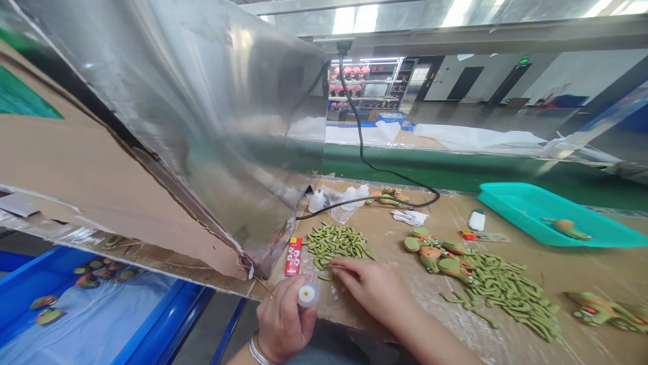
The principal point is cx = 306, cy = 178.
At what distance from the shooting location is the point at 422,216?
14.74 inches

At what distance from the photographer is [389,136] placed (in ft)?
2.908

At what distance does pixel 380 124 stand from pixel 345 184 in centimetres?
72.9

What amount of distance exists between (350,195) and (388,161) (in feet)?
1.312

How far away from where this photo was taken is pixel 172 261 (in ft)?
1.019

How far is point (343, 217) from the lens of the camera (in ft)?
1.313

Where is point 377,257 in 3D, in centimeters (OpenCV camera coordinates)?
(14.2, 21.0, 31.7)

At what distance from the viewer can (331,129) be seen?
3.284 ft

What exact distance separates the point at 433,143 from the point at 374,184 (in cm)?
65.6

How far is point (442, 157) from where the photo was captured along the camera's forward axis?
0.728m

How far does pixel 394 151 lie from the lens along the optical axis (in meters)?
0.798

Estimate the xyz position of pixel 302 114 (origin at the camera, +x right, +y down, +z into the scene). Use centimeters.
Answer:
(-0.9, -20.5, 38.6)

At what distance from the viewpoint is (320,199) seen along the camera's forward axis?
0.386 meters

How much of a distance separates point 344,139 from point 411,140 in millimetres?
387

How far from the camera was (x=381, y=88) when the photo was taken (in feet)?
14.137

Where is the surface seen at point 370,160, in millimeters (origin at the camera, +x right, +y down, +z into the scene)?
(274, -100, 677)

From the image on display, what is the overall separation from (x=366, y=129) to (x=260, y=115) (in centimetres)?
76.1
